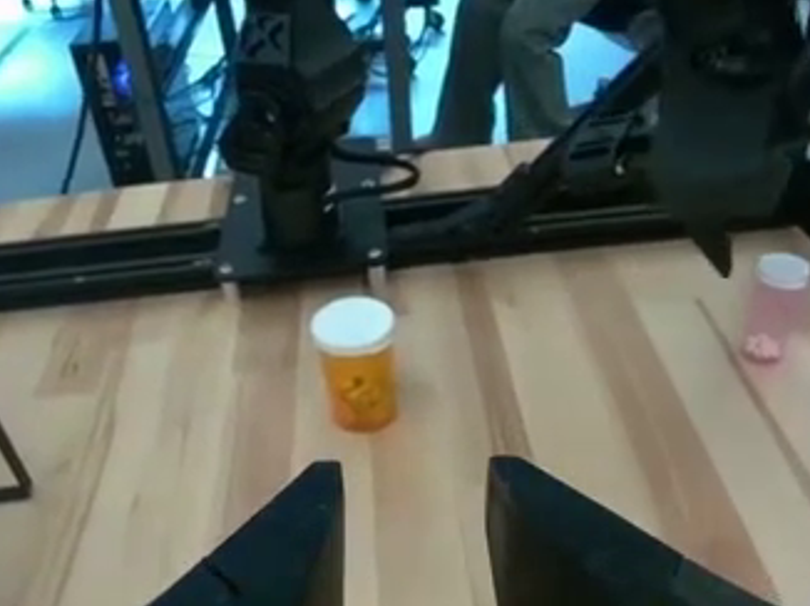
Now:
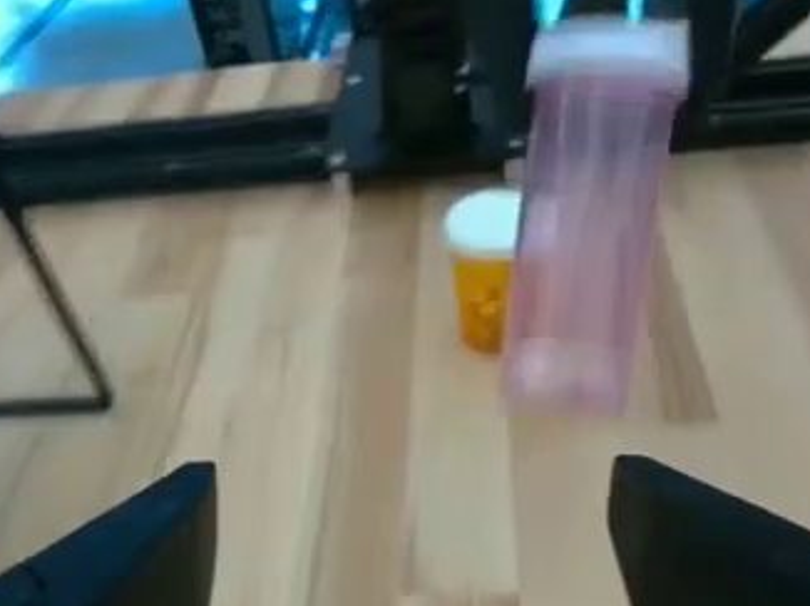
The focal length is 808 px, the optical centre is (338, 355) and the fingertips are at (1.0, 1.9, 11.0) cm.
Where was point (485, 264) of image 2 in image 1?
[350, 357]
